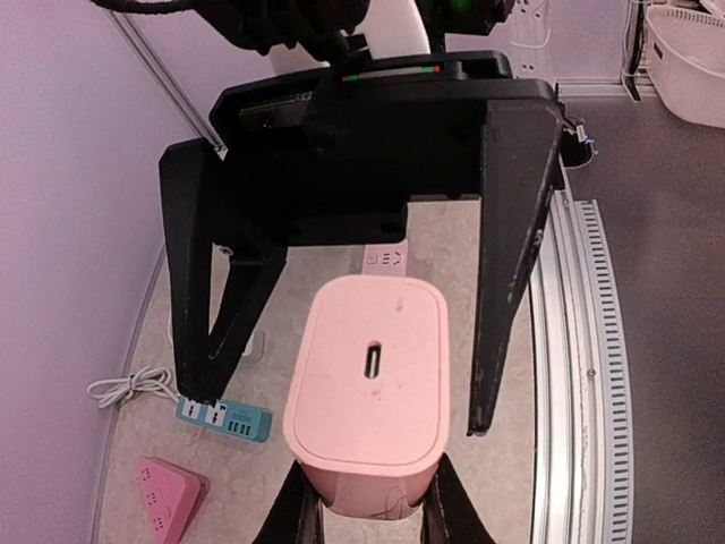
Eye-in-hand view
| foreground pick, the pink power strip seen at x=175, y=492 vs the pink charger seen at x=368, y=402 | the pink charger |
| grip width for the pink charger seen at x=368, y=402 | 3 centimetres |
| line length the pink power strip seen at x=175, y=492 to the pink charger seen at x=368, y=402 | 58 centimetres |
